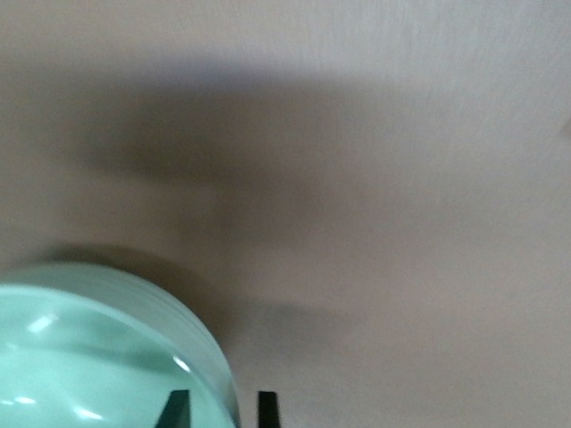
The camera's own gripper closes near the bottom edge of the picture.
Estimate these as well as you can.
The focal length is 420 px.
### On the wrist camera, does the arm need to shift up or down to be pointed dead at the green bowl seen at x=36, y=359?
The answer is up.

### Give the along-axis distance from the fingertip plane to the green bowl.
Approximately 26 mm.

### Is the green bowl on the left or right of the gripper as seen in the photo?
Should be left.

